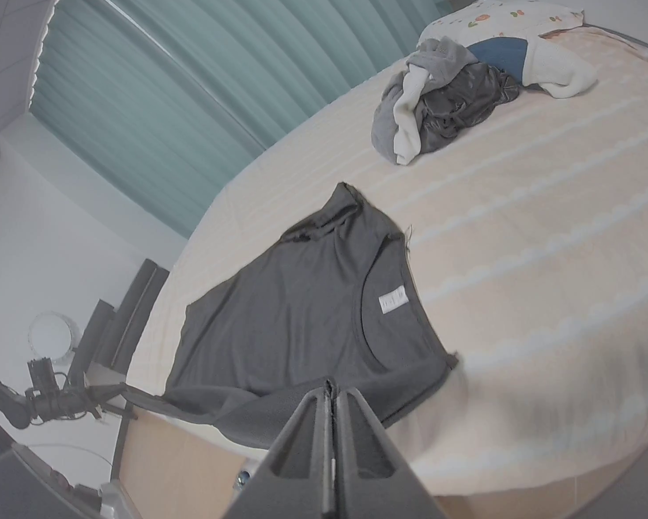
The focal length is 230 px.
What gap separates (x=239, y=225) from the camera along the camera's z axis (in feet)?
2.463

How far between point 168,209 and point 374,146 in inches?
100.29

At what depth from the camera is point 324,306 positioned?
0.293 metres

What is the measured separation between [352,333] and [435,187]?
0.226m

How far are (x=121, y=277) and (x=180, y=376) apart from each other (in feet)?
7.607

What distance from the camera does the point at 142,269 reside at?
6.742 ft

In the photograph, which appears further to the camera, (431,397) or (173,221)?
(173,221)

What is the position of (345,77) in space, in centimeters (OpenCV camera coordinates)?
(13.9, -119.0, 127.3)

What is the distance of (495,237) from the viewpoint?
20.2 centimetres

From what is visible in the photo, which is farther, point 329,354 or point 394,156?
point 394,156

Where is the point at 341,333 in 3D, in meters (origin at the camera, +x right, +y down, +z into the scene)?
(0.020, 0.083, 0.251)

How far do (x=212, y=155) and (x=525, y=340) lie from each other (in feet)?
7.058

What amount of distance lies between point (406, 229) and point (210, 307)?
1.519 ft

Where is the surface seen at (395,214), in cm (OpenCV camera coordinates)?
(10.1, -6.4, 31.5)

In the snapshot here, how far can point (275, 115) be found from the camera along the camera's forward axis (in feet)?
4.877

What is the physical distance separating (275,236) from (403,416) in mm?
438

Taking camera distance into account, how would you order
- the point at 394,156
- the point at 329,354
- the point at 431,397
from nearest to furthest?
1. the point at 431,397
2. the point at 329,354
3. the point at 394,156

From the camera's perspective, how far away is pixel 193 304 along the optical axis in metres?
0.596

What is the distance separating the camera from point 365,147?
50.3 cm

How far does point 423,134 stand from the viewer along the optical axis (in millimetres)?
335

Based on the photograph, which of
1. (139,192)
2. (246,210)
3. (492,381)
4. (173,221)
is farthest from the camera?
(173,221)

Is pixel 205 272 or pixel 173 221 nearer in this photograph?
pixel 205 272

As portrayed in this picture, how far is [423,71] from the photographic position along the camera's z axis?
0.282m
